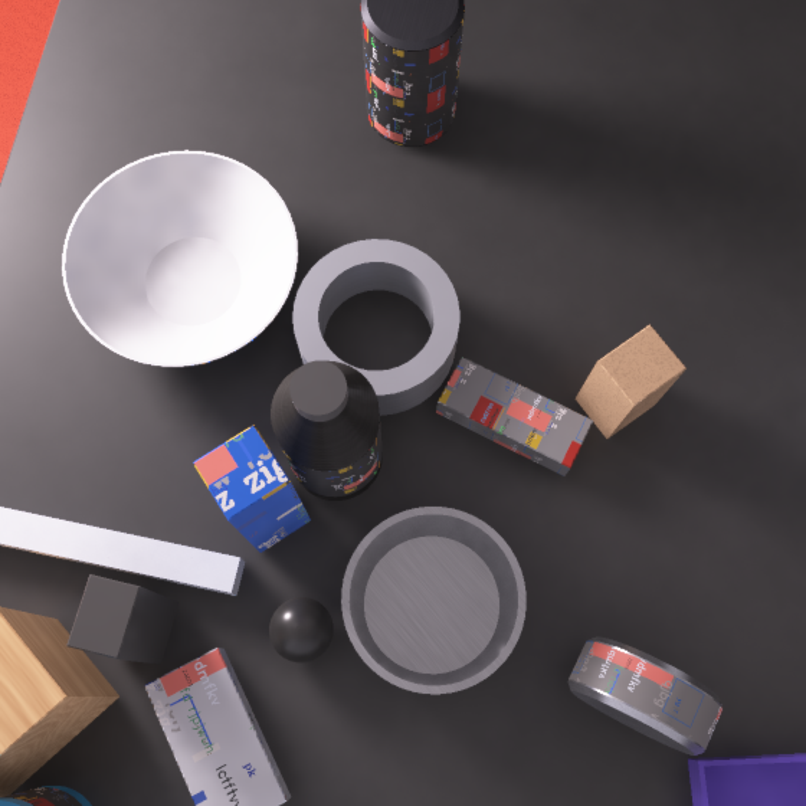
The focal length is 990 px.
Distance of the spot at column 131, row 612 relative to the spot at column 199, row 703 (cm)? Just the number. 9.3
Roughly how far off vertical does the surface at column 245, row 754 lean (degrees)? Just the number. 90
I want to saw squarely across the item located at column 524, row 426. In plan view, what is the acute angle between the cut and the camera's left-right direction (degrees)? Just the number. 63
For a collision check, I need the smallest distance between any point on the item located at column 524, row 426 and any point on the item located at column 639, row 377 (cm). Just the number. 0.7
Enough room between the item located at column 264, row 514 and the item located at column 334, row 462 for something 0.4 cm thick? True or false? True
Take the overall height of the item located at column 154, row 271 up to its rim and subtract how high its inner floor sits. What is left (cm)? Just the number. 4.3
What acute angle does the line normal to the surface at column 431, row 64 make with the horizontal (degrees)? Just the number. 0
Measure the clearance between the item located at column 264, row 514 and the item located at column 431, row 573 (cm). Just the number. 4.0
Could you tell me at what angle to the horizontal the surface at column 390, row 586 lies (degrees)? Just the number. 0
